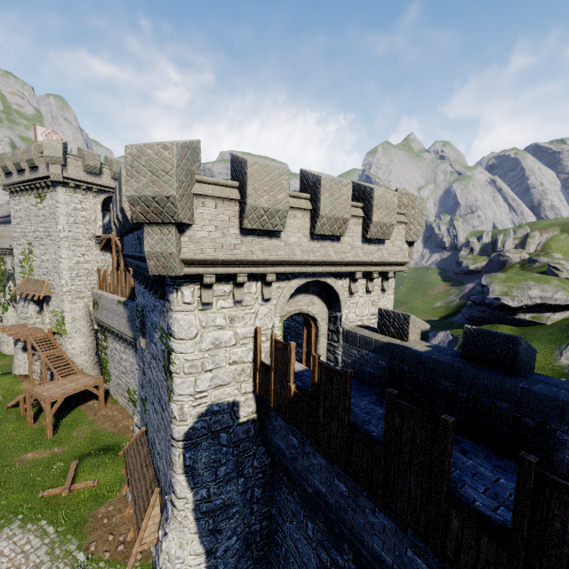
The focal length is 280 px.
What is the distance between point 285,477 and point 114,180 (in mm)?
31242

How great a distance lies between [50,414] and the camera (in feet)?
69.9

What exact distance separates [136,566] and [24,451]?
13.6 m

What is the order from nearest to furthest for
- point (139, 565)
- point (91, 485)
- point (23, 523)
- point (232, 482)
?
point (232, 482), point (139, 565), point (23, 523), point (91, 485)

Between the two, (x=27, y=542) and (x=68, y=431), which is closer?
(x=27, y=542)

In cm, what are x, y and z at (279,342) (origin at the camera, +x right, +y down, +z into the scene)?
(-14, 164, 800)

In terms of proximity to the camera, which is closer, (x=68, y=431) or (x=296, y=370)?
(x=296, y=370)

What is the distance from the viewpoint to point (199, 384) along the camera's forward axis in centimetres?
850

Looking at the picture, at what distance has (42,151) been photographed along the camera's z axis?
82.3 ft

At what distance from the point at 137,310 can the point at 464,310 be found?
52552 millimetres

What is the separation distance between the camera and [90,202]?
2756 centimetres

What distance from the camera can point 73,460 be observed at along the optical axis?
62.1 ft

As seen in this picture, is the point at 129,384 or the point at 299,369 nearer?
the point at 299,369

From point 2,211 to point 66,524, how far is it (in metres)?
92.1

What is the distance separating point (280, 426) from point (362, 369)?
377 cm

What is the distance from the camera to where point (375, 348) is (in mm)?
10023

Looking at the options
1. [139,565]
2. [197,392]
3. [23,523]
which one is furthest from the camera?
[23,523]

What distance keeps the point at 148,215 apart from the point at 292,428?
22.5ft

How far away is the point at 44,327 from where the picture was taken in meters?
29.0

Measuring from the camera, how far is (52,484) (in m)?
17.5

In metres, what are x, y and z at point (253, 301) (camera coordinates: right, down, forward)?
(-0.99, 0.56, 9.20)

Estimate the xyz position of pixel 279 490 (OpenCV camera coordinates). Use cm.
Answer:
(-17, 706, 977)

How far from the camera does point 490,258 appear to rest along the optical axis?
64562mm
